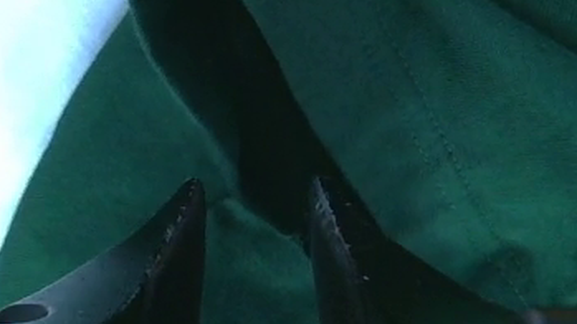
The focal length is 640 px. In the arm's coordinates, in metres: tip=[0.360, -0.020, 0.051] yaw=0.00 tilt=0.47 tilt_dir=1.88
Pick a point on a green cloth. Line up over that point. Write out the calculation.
Green cloth: pixel (432, 47)
Where the gripper would land: (260, 185)
Error right in the picture ~ 0.037 m
Error up in the picture ~ 0.037 m
Picture right, in the arm's axes = (cos(yaw), sin(yaw)) = (cos(0.00), sin(0.00)) = (1.000, 0.000)
Picture up, in the arm's axes = (-sin(yaw), cos(yaw)) = (0.000, 1.000)
Move = error right * picture right + error up * picture up = 0.037 * (1.000, 0.000) + 0.037 * (0.000, 1.000) = (0.037, 0.037) m
New position = tip + move = (0.360, -0.020) + (0.037, 0.037) = (0.397, 0.017) m
Distance to move = sqrt(0.037**2 + 0.037**2) = 0.052 m
Lined up to begin with (within 0.02 m)? 0.052 >= 0.02, so no
